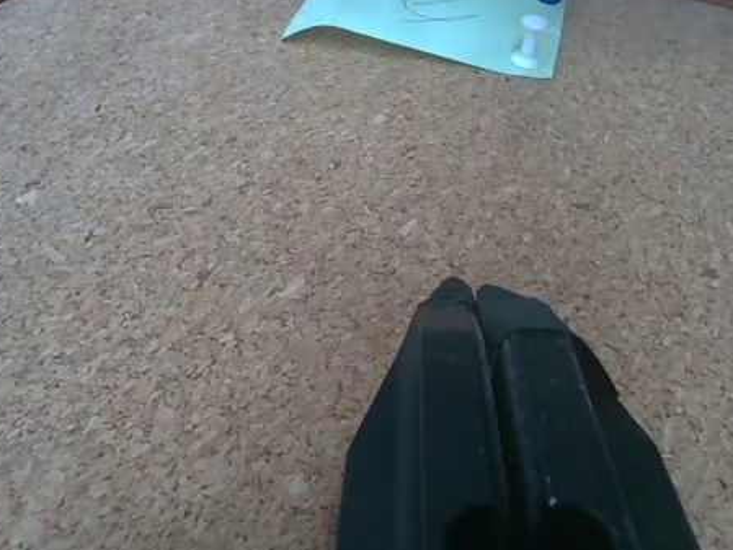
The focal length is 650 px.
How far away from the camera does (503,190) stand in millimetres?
130

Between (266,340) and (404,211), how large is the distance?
3.8cm

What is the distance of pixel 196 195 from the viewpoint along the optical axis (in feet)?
0.434

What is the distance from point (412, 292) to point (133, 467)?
0.168ft

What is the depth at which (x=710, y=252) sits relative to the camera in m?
0.116

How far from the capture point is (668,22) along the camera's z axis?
0.174 m

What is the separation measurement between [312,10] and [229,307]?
10.5cm

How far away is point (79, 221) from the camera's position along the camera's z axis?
12.9cm

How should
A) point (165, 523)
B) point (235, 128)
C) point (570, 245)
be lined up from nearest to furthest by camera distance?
1. point (165, 523)
2. point (570, 245)
3. point (235, 128)

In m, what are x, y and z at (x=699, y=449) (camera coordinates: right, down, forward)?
(0.049, 0.026, 0.091)

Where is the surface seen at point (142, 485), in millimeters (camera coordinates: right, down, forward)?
(-31, 30, 93)

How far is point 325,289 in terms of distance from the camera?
11.5cm

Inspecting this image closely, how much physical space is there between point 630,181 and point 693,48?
0.208ft

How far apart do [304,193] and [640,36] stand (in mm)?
108

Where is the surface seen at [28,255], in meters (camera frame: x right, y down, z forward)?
(-0.062, -0.004, 0.123)

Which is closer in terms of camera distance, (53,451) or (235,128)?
(53,451)

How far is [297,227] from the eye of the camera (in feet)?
0.411

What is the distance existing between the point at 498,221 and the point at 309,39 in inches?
3.25

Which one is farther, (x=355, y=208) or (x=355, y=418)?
(x=355, y=208)

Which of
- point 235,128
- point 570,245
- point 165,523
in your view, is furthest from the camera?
point 235,128

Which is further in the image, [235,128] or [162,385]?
[235,128]

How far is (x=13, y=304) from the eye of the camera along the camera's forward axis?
11.6 centimetres

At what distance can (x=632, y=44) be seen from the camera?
6.55 inches
